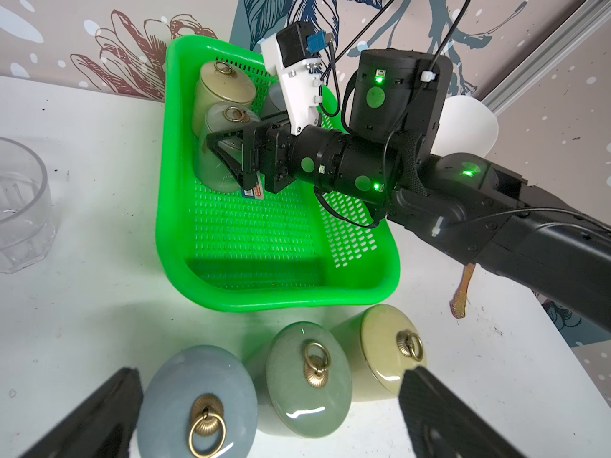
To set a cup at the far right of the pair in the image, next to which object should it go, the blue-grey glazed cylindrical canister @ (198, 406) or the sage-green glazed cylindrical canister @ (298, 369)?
the sage-green glazed cylindrical canister
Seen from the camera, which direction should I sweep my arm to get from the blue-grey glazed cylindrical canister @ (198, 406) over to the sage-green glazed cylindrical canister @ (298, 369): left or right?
right
